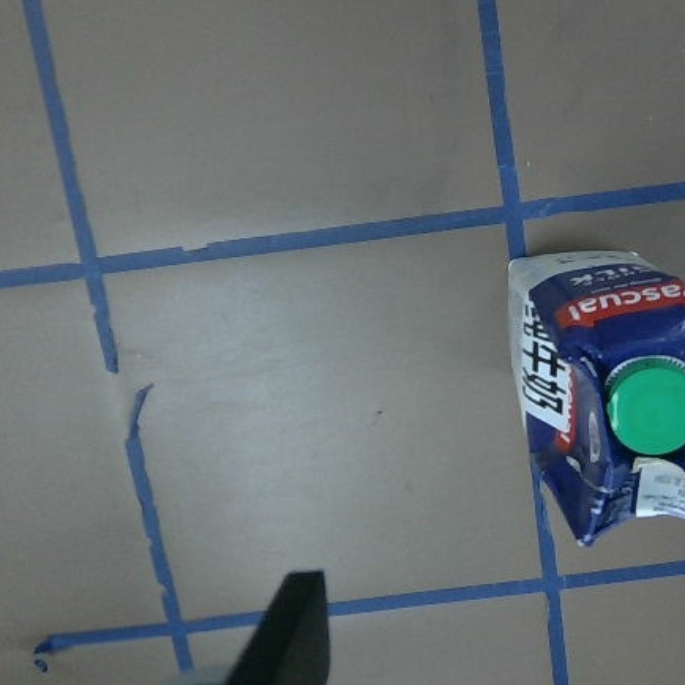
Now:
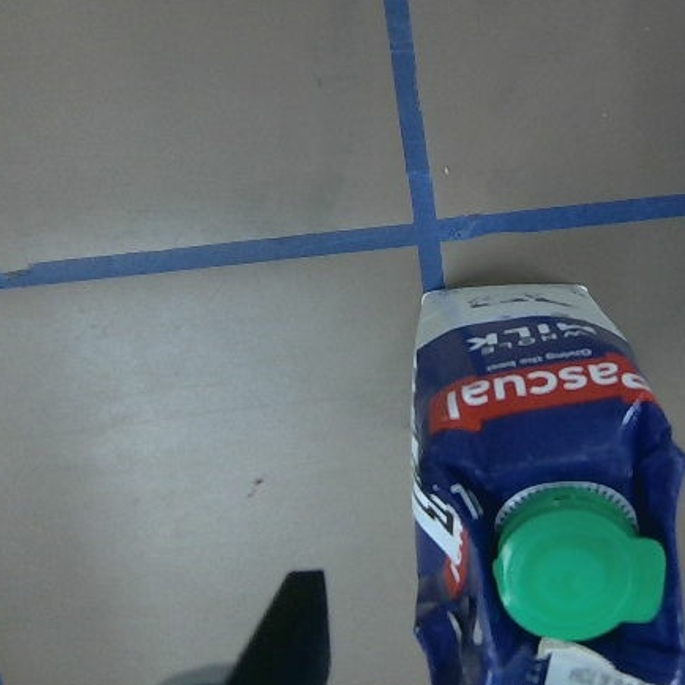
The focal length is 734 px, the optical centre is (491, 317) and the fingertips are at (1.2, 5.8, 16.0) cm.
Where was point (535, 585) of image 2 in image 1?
[634, 418]
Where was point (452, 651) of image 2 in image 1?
[573, 476]
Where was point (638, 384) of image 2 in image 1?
out of view
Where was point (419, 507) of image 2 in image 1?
[530, 403]
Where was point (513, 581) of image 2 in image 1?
[620, 415]
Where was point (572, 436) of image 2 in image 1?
[653, 328]
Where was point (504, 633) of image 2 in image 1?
[614, 451]
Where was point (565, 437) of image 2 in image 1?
[649, 329]
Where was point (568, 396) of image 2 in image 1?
[649, 305]
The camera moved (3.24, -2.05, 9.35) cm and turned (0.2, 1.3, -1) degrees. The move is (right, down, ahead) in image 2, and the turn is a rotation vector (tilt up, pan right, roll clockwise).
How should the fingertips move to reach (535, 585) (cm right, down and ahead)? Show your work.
In image 1: (634, 418)
Lens distortion: small
Without the rotation = (634, 418) rotated by (-0.2, -1.3, 1) degrees = (615, 423)
Shift in y = 423 − 585 = -162 px
Pixels from centre = 423 − 317 = 106 px
Depth = (focal length × move down − pixels from centre × move ahead) ÷ shift = (734 × (-2.05) − 106 × 9.35) ÷ (-162) = (-1504.7 − 991.1) ÷ (-162) = -2495.8 ÷ (-162) = 15.4 cm
Right of the camera = (x − centre x) × depth ÷ focal length = (535 − 491) × 15.4 ÷ 734 = 0.9 cm
Down from the camera = (y − centre y) × depth ÷ focal length = (585 − 317) × 15.4 ÷ 734 = 5.6 cm
Offset = (right, down, depth) − fingertips = (0.9, 5.6, 15.4) − (1.2, 5.8, 16.0) = (-0.3, -0.2, -0.6) cm
Between the fingers? yes
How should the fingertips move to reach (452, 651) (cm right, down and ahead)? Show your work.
In image 1: (573, 476)
Lens distortion: small
Without the rotation = (573, 476) rotated by (-0.2, -1.3, 1) degrees = (553, 480)
Shift in y = 480 − 651 = -171 px
Pixels from centre = 480 − 317 = 163 px
Depth = (focal length × move down − pixels from centre × move ahead) ÷ shift = (734 × (-2.05) − 163 × 9.35) ÷ (-171) = (-1504.7 − 1524.05) ÷ (-171) = -3028.75 ÷ (-171) = 17.7 cm
Right of the camera = (x − centre x) × depth ÷ focal length = (452 − 491) × 17.7 ÷ 734 = -0.9 cm
Down from the camera = (y − centre y) × depth ÷ focal length = (651 − 317) × 17.7 ÷ 734 = 8.1 cm
Offset = (right, down, depth) − fingertips = (-0.9, 8.1, 17.7) − (1.2, 5.8, 16.0) = (-2.1, 2.3, 1.7) cm
Between the fingers? no
